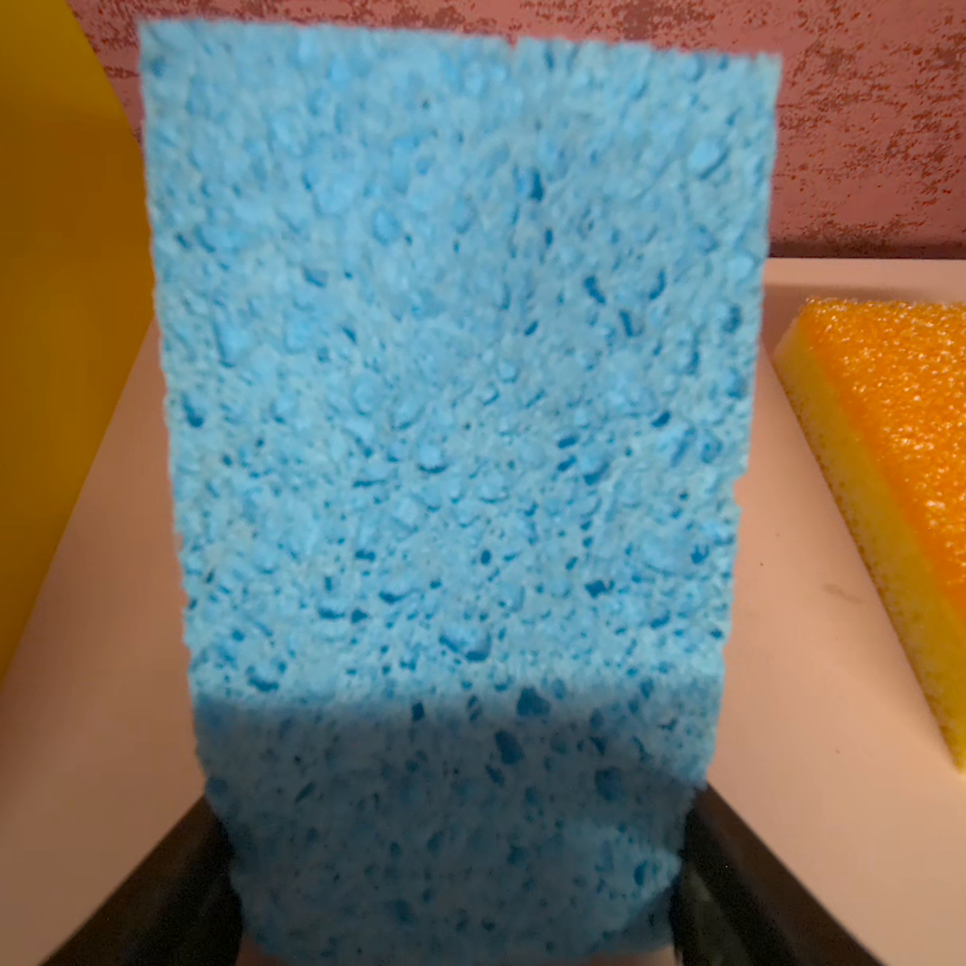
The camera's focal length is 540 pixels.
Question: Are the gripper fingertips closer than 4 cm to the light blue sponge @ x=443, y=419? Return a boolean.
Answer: false

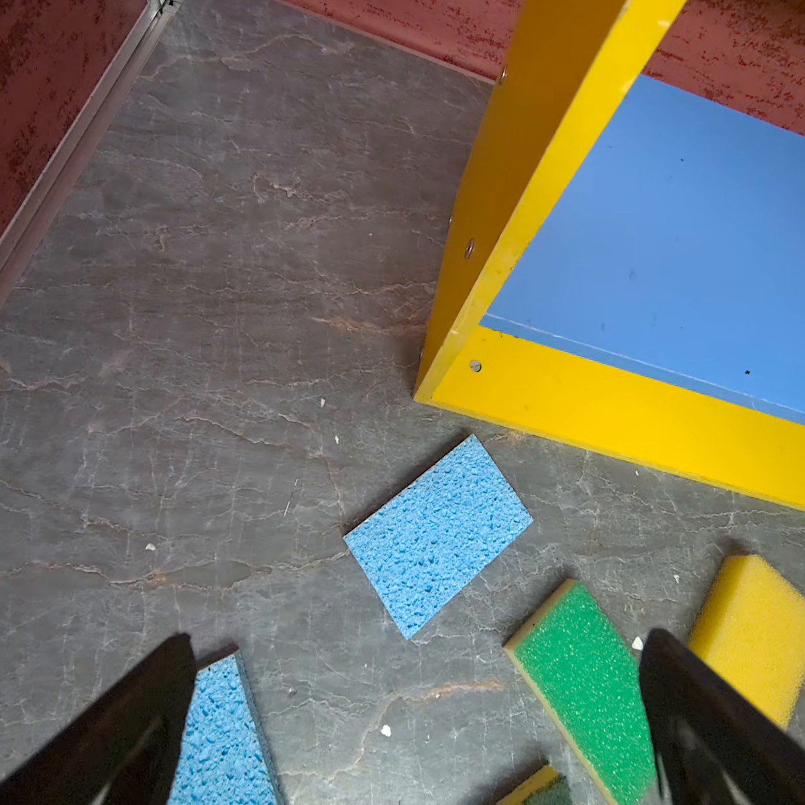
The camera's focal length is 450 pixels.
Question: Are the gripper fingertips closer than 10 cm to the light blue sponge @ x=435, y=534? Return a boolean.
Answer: false

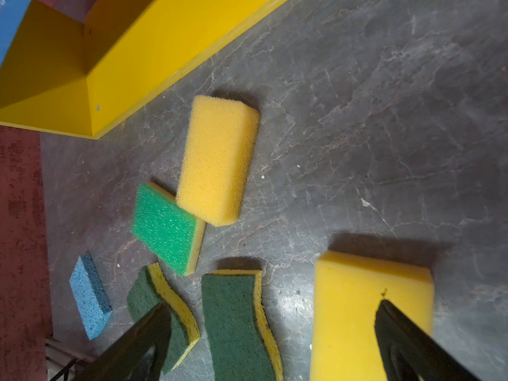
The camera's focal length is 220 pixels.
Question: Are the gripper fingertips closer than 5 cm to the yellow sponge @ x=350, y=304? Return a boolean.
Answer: false

